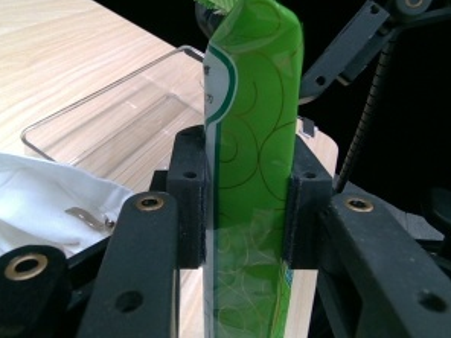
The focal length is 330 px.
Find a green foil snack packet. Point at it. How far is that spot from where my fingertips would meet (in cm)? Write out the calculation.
Where the fingertips would meet: at (242, 161), depth ≈ 11.2 cm
Green foil snack packet: at (252, 63), depth ≈ 7.8 cm
Ahead = object depth - fingertip depth = 7.8 - 11.2 = -3.4 cm
Right of the fingertips ≈ -0.1 cm
Down from the fingertips ≈ -2.4 cm
Straight-line distance = sqrt(ahead^2 + right^2 + down^2) = sqrt((-3.4)^2 + (-0.1)^2 + (-2.4)^2) = 4.2 cm
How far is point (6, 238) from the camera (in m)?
0.216
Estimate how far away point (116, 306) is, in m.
0.051
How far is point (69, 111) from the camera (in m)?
0.375
